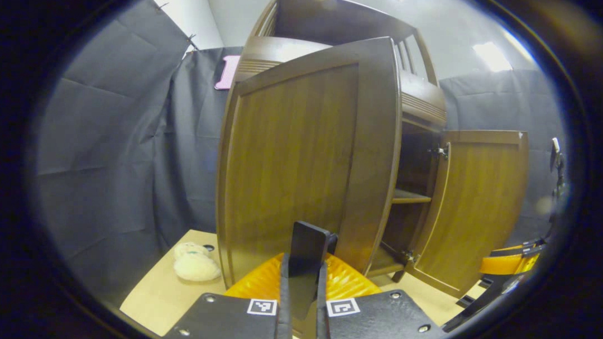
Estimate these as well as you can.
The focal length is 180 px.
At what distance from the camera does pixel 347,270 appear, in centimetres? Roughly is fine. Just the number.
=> 10
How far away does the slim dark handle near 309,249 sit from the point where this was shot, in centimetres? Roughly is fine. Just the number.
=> 11
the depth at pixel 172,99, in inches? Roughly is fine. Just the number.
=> 31
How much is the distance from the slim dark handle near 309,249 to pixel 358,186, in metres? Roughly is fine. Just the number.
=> 0.06
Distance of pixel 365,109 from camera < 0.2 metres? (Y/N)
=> Y
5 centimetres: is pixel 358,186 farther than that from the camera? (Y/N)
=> Y
